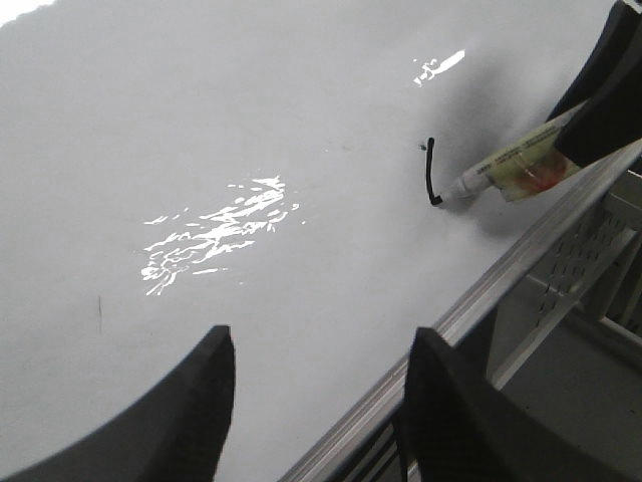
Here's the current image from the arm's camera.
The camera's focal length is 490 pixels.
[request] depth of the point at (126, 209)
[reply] Around 23.2 cm.
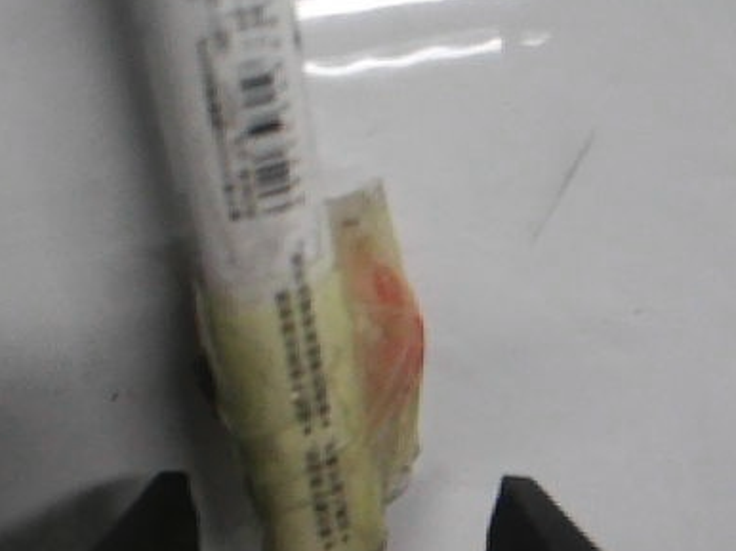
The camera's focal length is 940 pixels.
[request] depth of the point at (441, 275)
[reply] Around 13.4 cm.
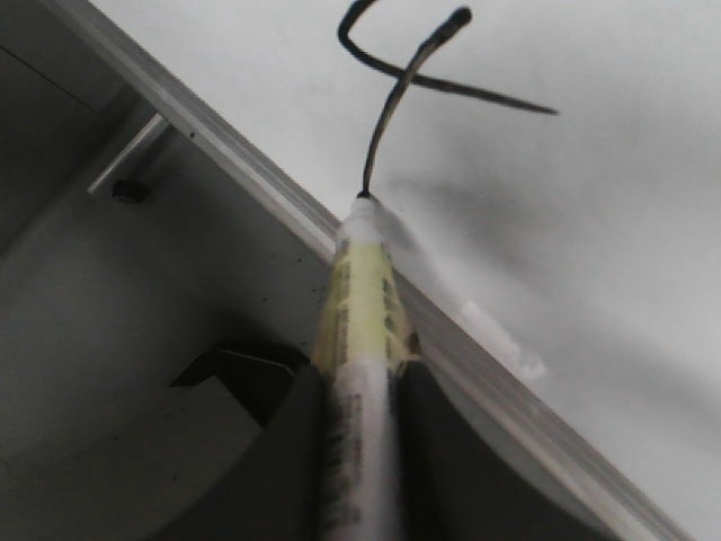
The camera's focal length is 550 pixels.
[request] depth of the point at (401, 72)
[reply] Around 15.3 cm.
